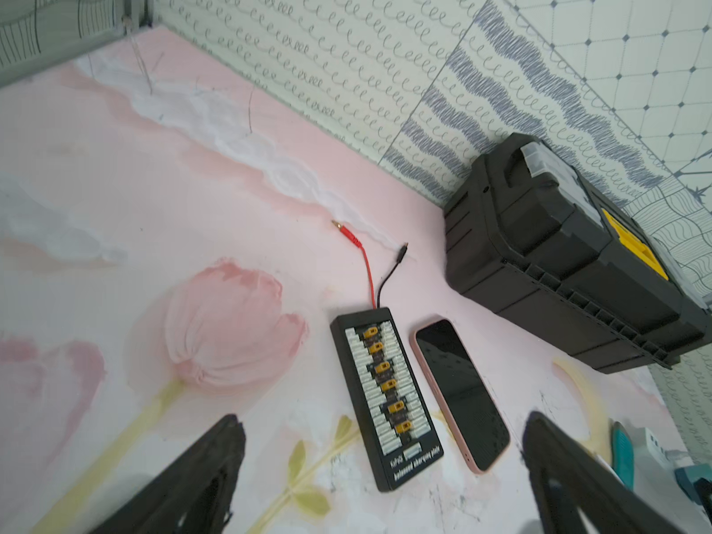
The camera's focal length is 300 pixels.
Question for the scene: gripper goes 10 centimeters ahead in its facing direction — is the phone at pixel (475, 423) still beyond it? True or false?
true
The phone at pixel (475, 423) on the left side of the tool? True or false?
false
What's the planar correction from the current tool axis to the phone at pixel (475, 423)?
right: 10.0 centimeters, down: 20.7 centimeters
